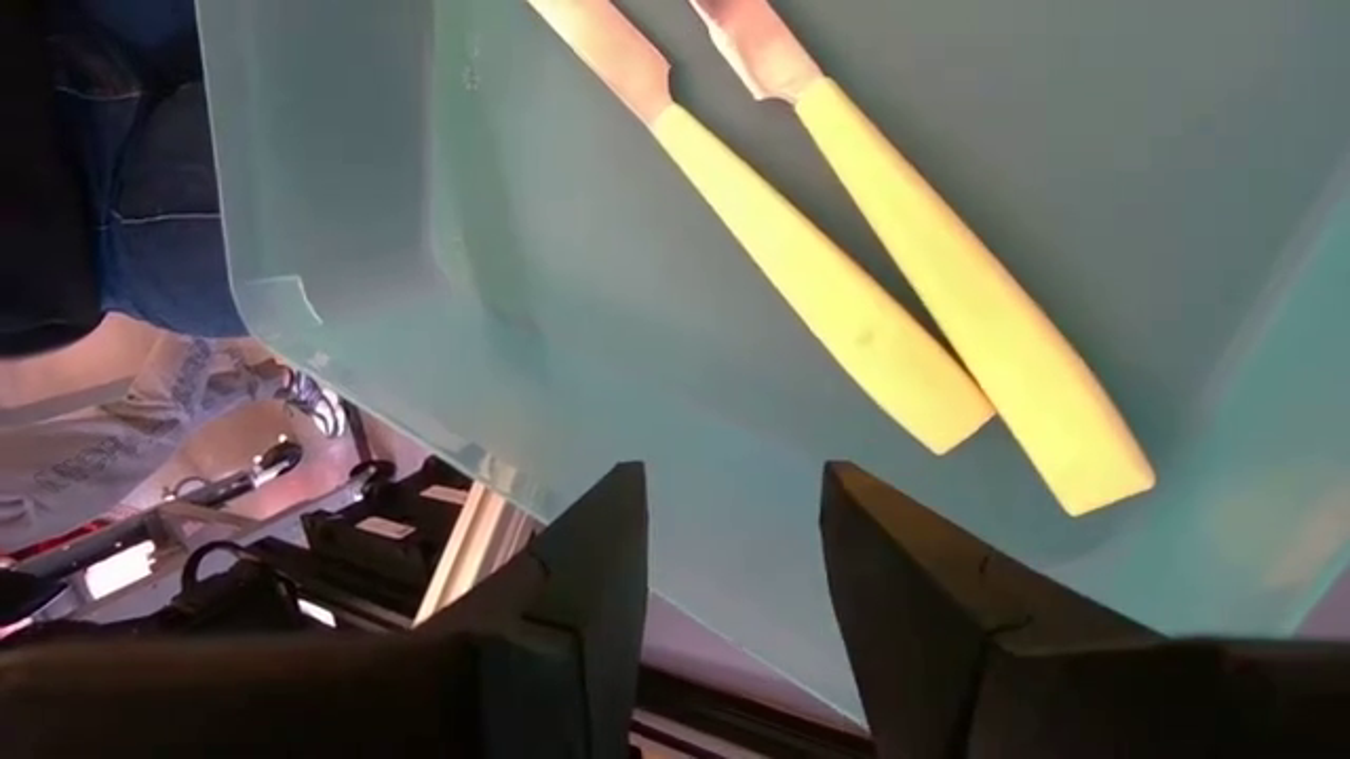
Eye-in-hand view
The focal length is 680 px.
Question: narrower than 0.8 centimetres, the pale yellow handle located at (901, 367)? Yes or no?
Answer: No

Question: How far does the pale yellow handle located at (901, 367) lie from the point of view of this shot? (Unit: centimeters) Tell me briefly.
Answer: That's 16.3 centimetres.

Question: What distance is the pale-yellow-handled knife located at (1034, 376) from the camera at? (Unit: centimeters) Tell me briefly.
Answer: Somewhere near 14.5 centimetres.

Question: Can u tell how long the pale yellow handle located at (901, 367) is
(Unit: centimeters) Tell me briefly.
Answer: Approximately 11.4 centimetres.

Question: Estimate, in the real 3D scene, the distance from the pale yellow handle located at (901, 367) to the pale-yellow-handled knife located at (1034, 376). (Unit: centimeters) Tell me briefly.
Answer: I get 2.9 centimetres.

